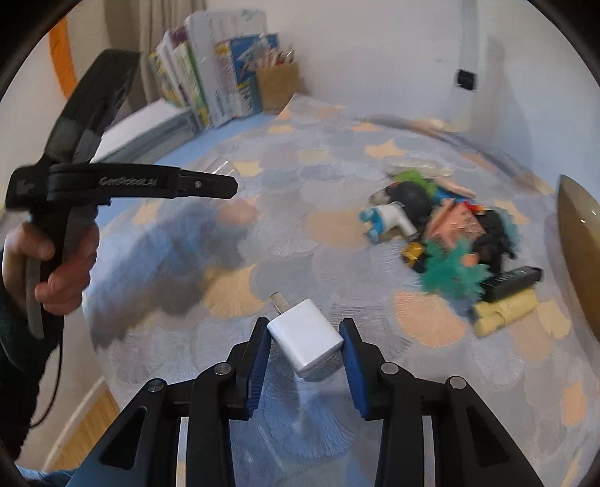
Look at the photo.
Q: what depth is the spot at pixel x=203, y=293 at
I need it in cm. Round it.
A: 16 cm from the camera.
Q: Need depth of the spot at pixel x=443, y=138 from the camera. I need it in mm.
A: Close to 260 mm.
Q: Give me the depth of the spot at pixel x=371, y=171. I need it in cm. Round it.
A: Roughly 24 cm from the viewpoint.
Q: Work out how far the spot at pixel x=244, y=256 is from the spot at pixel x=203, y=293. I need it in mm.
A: It's about 44 mm.
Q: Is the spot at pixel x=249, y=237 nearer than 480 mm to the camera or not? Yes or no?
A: yes
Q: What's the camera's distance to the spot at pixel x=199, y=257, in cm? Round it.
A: I'd say 18 cm.
